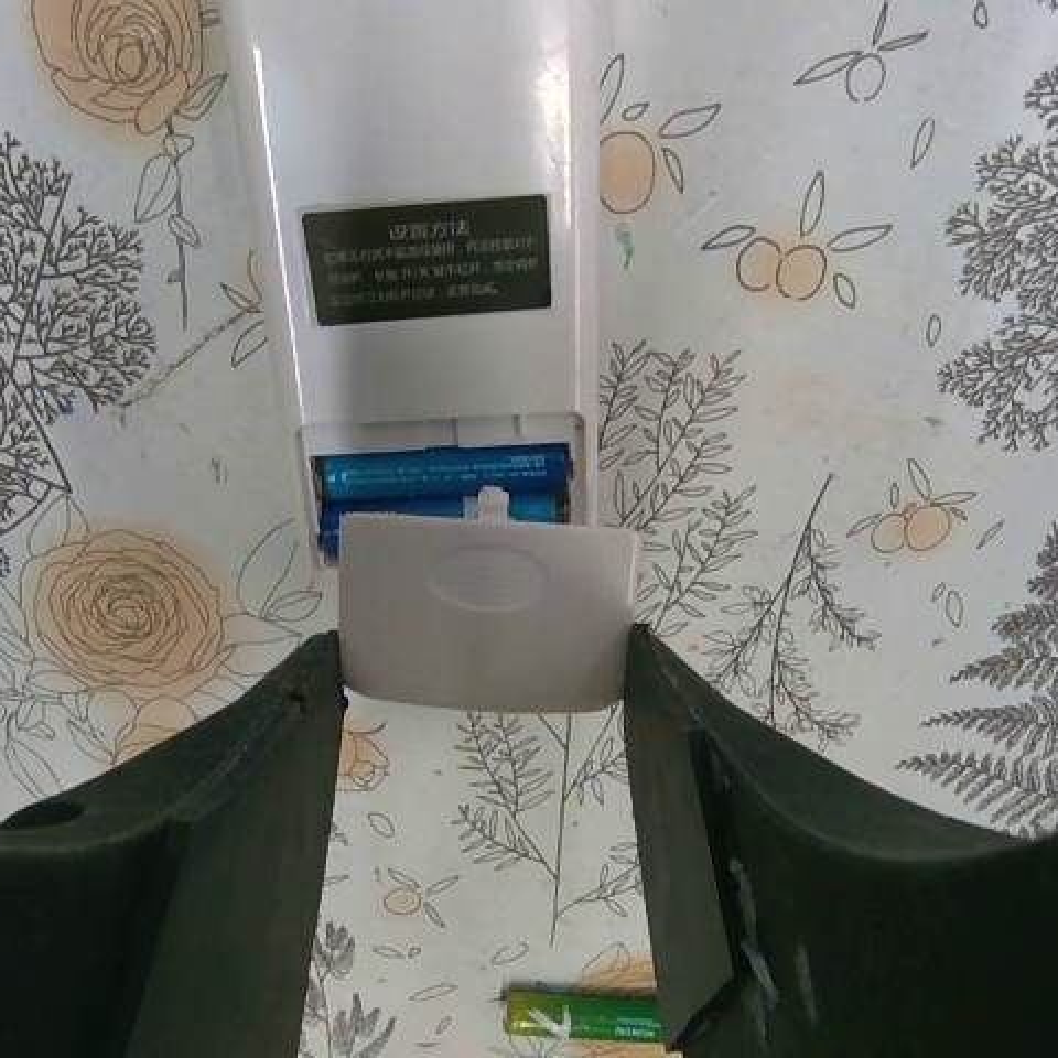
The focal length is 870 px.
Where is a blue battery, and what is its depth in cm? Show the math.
Location: (521, 468)
Endpoints: (316, 477), (569, 467)
Apparent size = sqrt((569 - 316)**2 + (477 - 467)**2) = 253 px
Real size ~ 4.4 cm
Distance from the camera = focal length * real size / apparent size = 870 * 4.4 / 253 = 15.1 cm
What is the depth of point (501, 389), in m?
0.14
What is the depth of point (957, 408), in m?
0.17
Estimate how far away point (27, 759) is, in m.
0.19
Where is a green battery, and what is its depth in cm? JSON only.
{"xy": [629, 1019], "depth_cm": 22.8}
